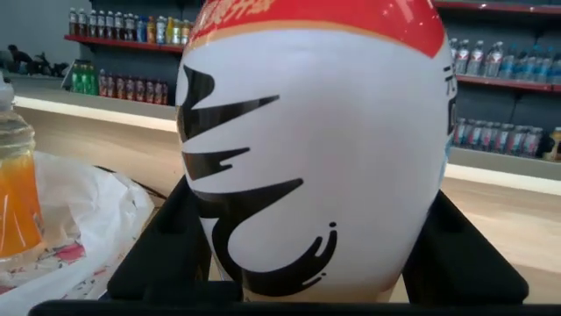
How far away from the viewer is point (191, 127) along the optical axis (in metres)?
0.067

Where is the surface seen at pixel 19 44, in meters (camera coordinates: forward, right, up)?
(2.845, -2.543, 1.134)

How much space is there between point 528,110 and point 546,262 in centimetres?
152.8

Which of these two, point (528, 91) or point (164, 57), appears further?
point (164, 57)

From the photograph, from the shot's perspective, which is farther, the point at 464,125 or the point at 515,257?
the point at 464,125

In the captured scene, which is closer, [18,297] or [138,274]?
[138,274]

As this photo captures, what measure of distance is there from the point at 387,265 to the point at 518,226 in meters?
0.514

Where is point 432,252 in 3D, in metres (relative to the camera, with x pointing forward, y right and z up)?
(0.076, 0.040, -0.024)

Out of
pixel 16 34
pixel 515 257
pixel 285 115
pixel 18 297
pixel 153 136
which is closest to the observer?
pixel 285 115

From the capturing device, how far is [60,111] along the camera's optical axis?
0.499 meters

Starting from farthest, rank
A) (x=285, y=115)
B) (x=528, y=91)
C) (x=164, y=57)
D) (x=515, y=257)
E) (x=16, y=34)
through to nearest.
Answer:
(x=16, y=34) > (x=164, y=57) > (x=528, y=91) > (x=515, y=257) > (x=285, y=115)

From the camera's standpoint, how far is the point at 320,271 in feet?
0.239

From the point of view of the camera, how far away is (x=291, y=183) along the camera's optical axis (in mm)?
62

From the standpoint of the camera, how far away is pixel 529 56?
1.486 meters

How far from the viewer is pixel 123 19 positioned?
178.1cm

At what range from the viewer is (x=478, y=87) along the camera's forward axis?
1.595 meters

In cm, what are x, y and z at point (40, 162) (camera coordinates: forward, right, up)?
(41.6, -34.2, -0.5)

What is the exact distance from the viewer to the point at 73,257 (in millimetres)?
377

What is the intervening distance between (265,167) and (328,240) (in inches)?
0.93

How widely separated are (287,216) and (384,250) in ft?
0.091

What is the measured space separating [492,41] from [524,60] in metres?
0.180

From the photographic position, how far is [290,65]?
55 mm
